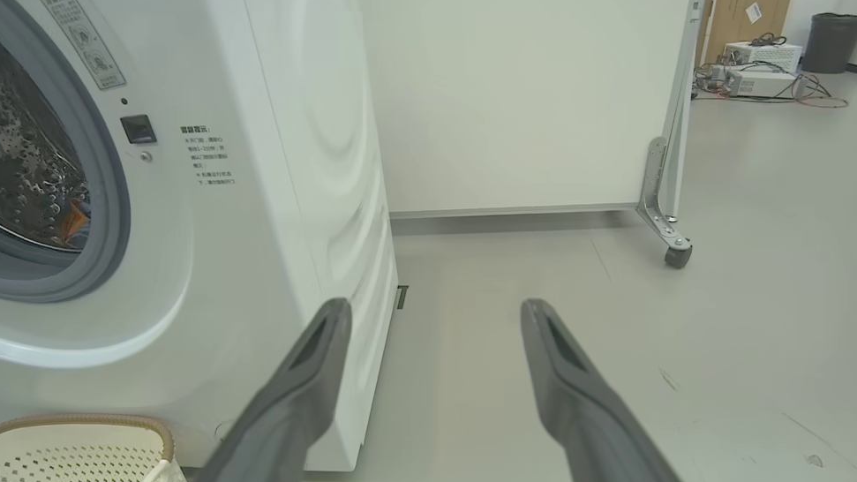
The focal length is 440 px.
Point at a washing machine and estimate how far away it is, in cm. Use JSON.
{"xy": [123, 205], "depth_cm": 34.9}
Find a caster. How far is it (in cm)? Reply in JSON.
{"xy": [676, 256], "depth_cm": 84.3}
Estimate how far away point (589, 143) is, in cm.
88.5
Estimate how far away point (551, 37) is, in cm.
77.7
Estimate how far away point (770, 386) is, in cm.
60.6
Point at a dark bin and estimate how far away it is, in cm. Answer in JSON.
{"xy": [837, 28], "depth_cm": 201.8}
